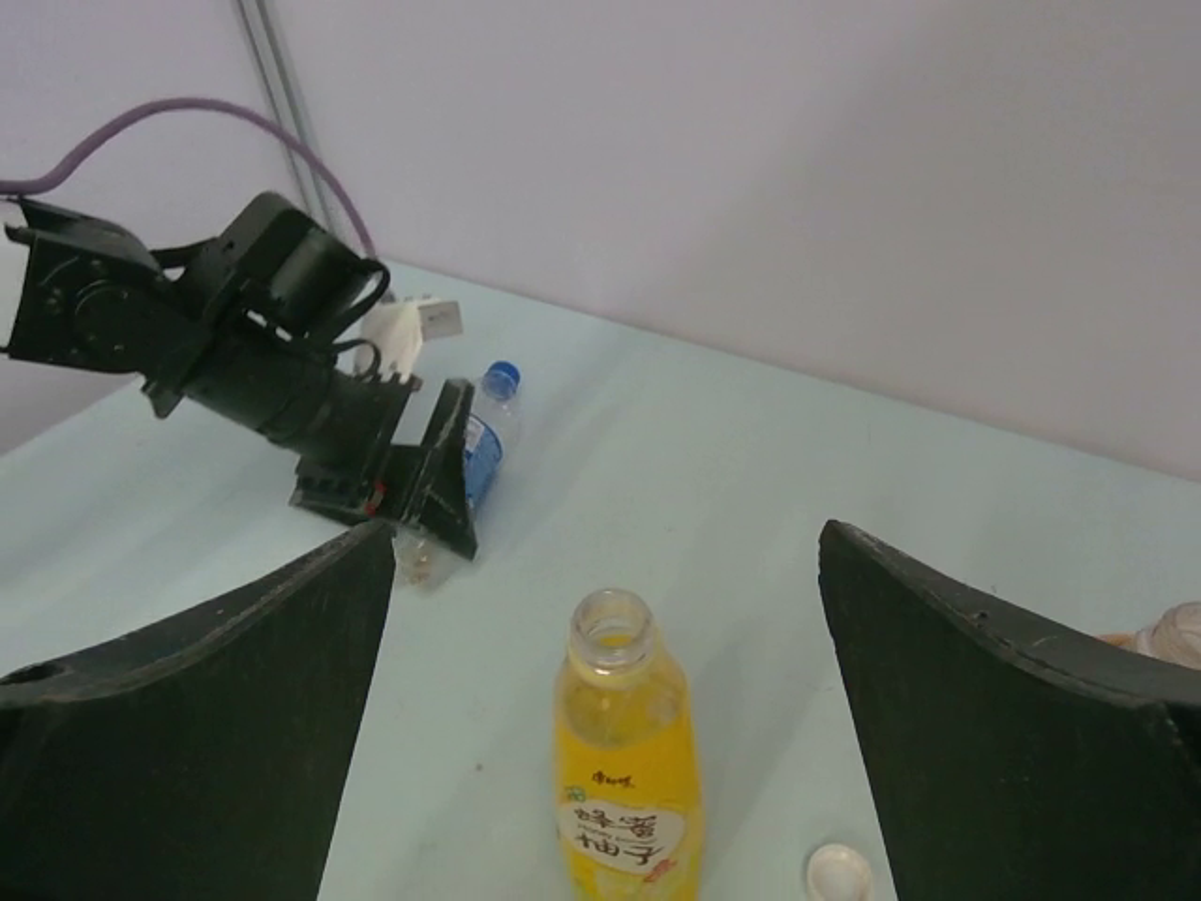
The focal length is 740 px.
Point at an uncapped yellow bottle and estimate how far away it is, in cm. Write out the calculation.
Location: (623, 789)
Edge pixels: (553, 749), (696, 743)
Apparent size = sqrt((696 - 553)**2 + (749 - 743)**2) = 143 px
Physical size ~ 5.4 cm
Depth = focal length * physical size / apparent size = 740 * 5.4 / 143 = 27.9 cm
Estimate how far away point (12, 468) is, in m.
0.660
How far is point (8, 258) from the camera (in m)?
0.303
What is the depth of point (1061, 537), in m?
0.519
